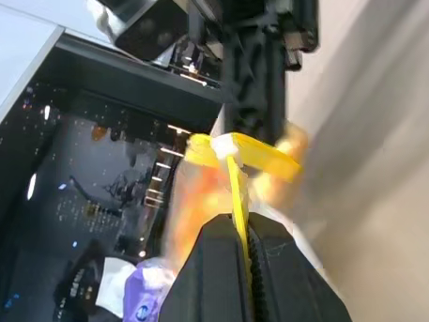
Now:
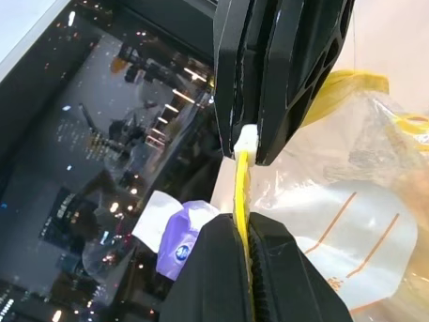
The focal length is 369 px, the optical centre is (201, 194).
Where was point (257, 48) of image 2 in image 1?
moved
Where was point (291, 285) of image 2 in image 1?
on the gripper
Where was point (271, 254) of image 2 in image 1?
on the gripper
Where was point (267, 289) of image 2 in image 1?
on the gripper
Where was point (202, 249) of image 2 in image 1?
on the gripper
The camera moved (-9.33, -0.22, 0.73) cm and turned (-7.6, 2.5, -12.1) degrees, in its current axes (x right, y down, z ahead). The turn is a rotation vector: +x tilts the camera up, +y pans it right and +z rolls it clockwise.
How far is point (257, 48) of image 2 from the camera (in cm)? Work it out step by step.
Match in image 1: it moved, so can't triangulate
Depth ≈ 9.1 cm
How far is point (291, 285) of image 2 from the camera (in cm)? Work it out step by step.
Match in image 1: it moves with the camera, so can't triangulate
Depth ≈ 6.6 cm
